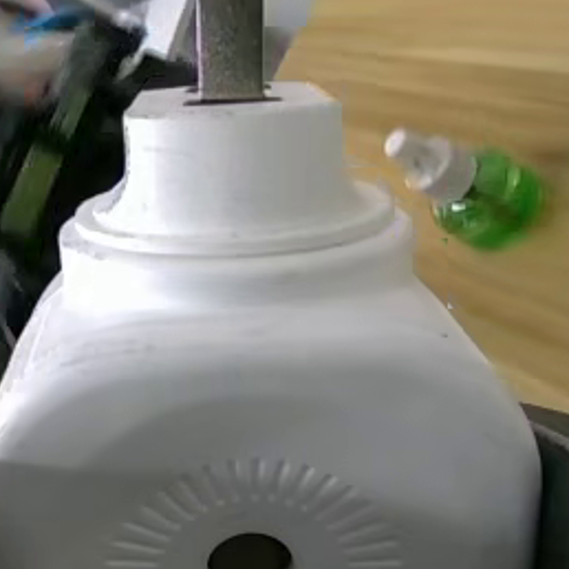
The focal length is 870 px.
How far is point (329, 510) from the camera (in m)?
0.08
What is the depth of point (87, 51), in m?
0.19
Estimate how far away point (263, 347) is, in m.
0.08
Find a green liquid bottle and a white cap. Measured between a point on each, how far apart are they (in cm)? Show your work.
Green liquid bottle: at (486, 199), depth ≈ 40.3 cm
White cap: at (437, 166), depth ≈ 39.4 cm
Offset in the image plane ≈ 2.9 cm
Depth offset = 40.3 − 39.4 = 0.9 cm
Distance = √(offset in the image plane² + depth offset²) = √(2.9² + 0.9²) = 3.0 cm
